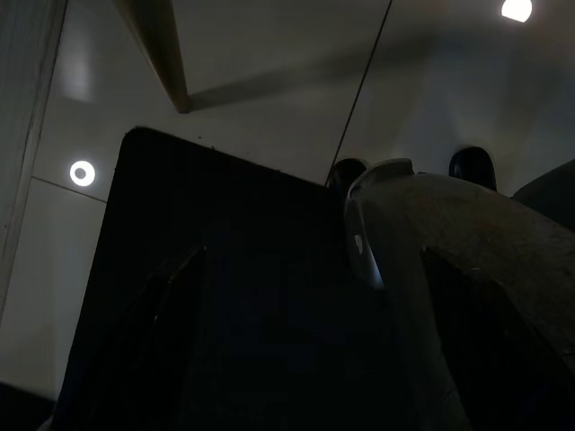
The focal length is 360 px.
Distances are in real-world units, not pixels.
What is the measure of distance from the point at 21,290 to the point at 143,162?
33.6 centimetres

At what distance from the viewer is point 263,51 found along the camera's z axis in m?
0.57

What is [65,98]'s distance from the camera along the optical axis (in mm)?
593

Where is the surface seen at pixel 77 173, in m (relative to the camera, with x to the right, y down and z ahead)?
(-0.360, -0.078, 0.612)

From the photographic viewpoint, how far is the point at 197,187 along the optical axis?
0.60 m

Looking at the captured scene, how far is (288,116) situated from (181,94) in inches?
6.79

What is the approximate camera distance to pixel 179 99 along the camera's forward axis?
20.03 inches

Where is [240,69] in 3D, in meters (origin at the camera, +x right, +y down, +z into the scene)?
(-0.077, -0.239, 0.574)

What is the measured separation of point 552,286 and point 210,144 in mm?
543

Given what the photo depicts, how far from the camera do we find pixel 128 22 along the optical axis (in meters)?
0.27

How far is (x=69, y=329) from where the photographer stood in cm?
65.1

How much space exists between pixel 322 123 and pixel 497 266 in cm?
49.9

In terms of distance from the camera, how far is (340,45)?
56.7cm

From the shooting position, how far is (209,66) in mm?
573

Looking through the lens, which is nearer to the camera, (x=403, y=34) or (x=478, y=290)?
(x=478, y=290)

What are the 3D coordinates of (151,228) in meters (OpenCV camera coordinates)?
(-0.231, 0.016, 0.608)

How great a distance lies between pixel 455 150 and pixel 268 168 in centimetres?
30.7

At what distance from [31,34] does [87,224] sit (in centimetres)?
31.8

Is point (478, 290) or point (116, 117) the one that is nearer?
point (478, 290)

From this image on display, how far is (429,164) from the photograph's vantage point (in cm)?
58.8

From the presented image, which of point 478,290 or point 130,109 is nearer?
point 478,290
